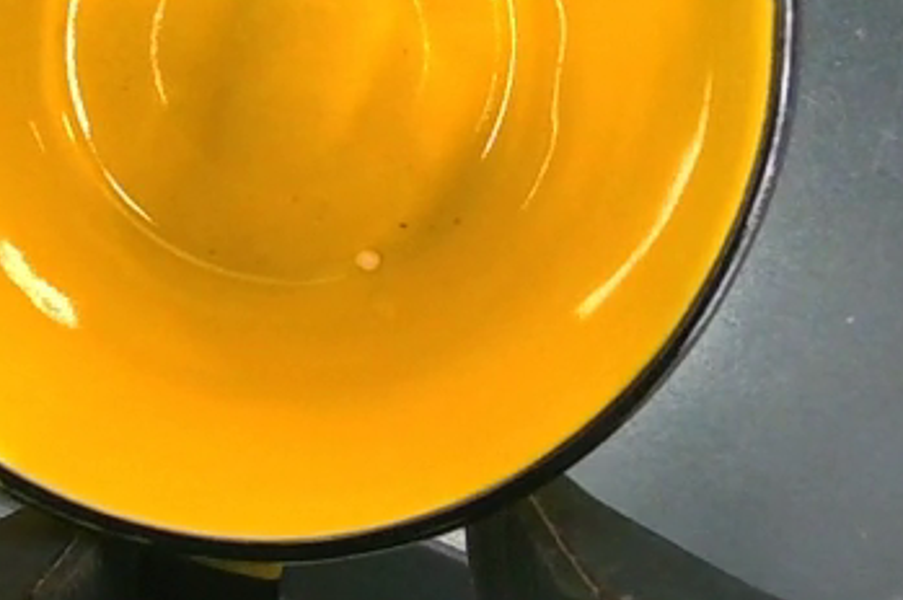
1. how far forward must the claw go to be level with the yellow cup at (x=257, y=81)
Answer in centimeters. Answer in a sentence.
Only counting the approach direction, the yellow cup at (x=257, y=81) is forward of the fingertip plane by 2.1 centimeters.
